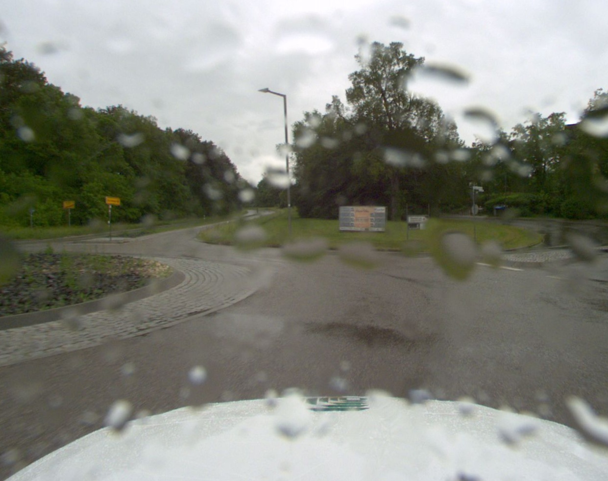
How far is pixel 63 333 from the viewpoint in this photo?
20.9ft

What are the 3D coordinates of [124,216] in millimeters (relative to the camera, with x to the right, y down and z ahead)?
(-23439, -3121, 63293)

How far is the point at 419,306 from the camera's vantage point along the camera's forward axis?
27.3 feet

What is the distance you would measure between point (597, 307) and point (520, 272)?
15.3 feet

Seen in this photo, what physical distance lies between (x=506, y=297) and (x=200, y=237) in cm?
2569

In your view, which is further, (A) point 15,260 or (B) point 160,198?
(B) point 160,198

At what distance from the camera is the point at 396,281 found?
453 inches

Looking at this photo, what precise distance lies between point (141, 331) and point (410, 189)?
54732 mm

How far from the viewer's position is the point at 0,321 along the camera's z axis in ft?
23.1

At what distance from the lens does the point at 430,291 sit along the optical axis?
972 cm

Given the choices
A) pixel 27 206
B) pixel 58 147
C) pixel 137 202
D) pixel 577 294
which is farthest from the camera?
pixel 137 202

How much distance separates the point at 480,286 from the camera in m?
10.5

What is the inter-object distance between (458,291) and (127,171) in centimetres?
7107

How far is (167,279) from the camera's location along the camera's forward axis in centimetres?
1129

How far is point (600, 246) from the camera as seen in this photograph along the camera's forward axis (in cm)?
1998

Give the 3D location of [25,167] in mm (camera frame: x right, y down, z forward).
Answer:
(-29402, -7671, 51309)

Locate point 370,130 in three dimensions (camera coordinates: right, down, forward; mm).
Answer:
(7710, -12560, 53873)

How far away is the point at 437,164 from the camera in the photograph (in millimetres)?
65654

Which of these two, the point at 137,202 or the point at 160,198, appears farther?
the point at 160,198

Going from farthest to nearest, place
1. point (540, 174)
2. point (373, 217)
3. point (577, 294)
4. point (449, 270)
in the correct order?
point (540, 174) > point (373, 217) > point (449, 270) > point (577, 294)

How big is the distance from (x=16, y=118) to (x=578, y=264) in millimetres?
54083

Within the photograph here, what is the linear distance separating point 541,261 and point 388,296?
25.4 ft

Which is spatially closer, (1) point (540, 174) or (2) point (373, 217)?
(2) point (373, 217)
